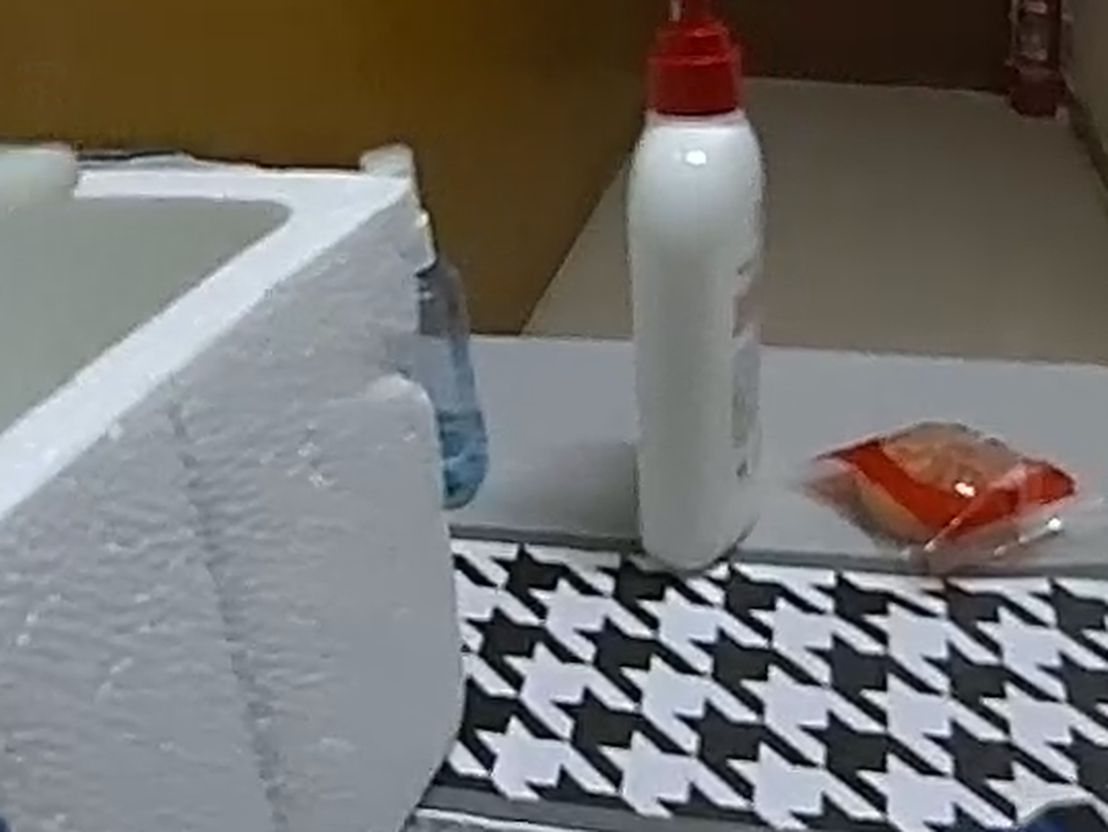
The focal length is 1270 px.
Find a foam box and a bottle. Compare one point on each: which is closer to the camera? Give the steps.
Foam box: at (40, 498), depth ≈ 17.6 cm
Bottle: at (692, 172), depth ≈ 35.7 cm
Compare the depths: 17.6 < 35.7
Answer: foam box
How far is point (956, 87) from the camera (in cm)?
365.1
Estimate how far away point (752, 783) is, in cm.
33.0
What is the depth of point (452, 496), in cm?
46.5
